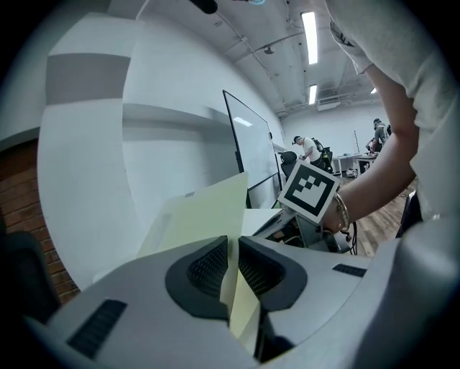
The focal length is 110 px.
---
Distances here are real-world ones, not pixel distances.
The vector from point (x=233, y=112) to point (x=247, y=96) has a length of 127.9 centimeters.
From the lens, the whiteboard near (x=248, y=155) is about 92.4 centimeters away.
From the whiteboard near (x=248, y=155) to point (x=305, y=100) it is 418.8 centimeters.
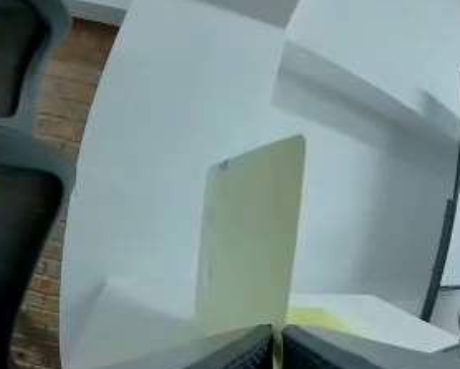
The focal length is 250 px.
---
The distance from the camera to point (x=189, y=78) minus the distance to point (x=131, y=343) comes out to 27.1 centimeters.
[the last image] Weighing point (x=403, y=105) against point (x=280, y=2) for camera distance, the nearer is point (x=280, y=2).
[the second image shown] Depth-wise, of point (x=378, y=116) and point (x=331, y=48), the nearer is point (x=331, y=48).
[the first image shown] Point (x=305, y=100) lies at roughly 285.1 centimeters from the camera.
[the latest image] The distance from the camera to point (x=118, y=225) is 54.3 centimeters.
